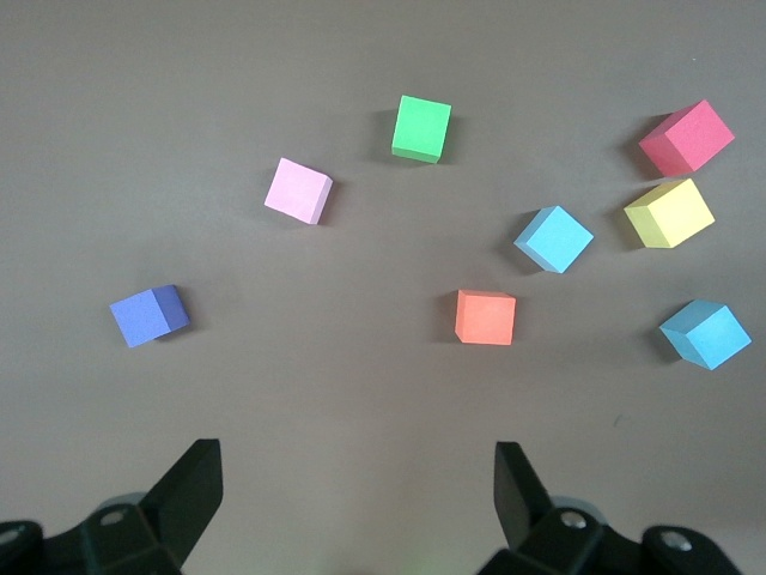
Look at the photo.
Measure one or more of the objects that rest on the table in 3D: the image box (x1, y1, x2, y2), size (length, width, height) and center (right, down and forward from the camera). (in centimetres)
1. light pink cube: [639, 101, 735, 176], [7.2, 7.0, 6.2], [37.3, -18.6, 57.9] cm
2. yellow cube: [625, 178, 715, 248], [7.3, 7.1, 6.2], [35.7, -9.5, 59.0] cm
3. light blue cube: [110, 285, 189, 347], [7.1, 6.1, 5.8], [-30.4, 3.5, 61.9] cm

